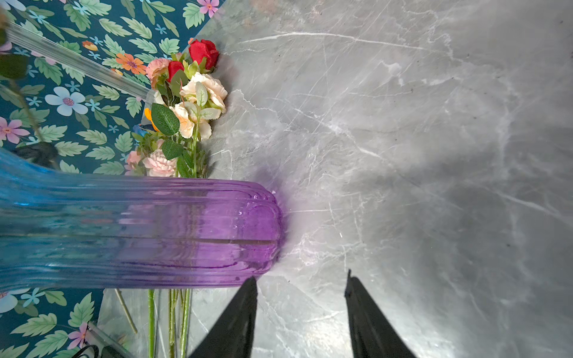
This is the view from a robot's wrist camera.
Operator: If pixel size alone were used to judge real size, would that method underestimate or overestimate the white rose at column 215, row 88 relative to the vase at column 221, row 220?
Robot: underestimate
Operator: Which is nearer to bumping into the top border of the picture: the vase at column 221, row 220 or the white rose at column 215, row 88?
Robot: the white rose
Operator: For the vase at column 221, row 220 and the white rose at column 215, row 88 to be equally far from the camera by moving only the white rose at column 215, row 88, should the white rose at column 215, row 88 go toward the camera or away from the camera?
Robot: toward the camera
